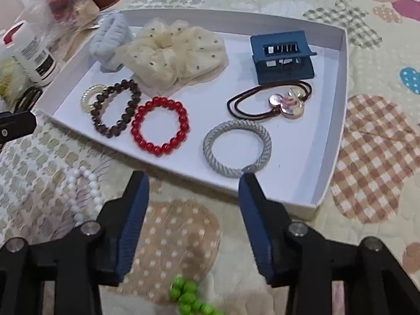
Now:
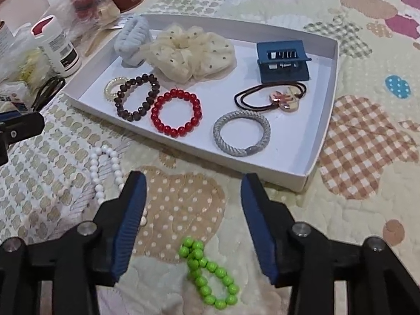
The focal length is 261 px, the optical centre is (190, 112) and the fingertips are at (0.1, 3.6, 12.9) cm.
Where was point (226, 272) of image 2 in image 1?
out of view
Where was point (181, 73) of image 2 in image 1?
[163, 77]
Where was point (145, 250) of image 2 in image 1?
[132, 289]
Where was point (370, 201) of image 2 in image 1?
[389, 223]
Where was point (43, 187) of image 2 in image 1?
[23, 214]
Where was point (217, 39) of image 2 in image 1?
[204, 34]
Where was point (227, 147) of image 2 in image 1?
[220, 167]
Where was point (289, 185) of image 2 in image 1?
[297, 212]
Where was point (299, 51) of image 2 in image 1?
[300, 43]
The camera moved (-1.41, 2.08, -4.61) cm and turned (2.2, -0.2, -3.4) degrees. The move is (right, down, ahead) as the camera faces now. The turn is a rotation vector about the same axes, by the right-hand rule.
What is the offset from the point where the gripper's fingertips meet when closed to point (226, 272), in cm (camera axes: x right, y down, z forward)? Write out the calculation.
In image 1: out of view, so can't triangulate
Depth ≈ 18.8 cm
Right of the camera ≈ 3.1 cm
Down from the camera ≈ 13.4 cm
Offset = (right, down, depth) - fingertips = (3.1, 13.4, 18.8) - (0.1, 3.6, 12.9) = (3.0, 9.8, 5.9) cm
If I closed now, would that point be between the fingertips? no
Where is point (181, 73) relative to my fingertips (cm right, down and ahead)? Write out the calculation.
In image 1: (163, 77)
Lens distortion: small
Corrected for the turn = (163, 77) rotated by (-2.2, 0.2, 3.4) degrees = (166, 86)
Parallax in x = 166 - 181 = -15 px
Pixels from centre = 166 - 190 = -24 px
Depth = (focal length · move right - pixels from centre · move ahead) / parallax = (261 · (-1.41) - (-24) · (-4.61)) / (-15) = (-368.01 - 110.64) / (-15) = -478.65 / (-15) = 31.9 cm
Right of the camera = (x - centre x) · depth / focal length = (181 - 190) · 31.9 / 261 = -1.1 cm
Down from the camera = (y - centre y) · depth / focal length = (73 - 112) · 31.9 / 261 = -4.8 cm
Offset = (right, down, depth) - fingertips = (-1.1, -4.8, 31.9) - (0.1, 3.6, 12.9) = (-1.2, -8.4, 19.0) cm
If I closed now, would that point be between the fingertips? no
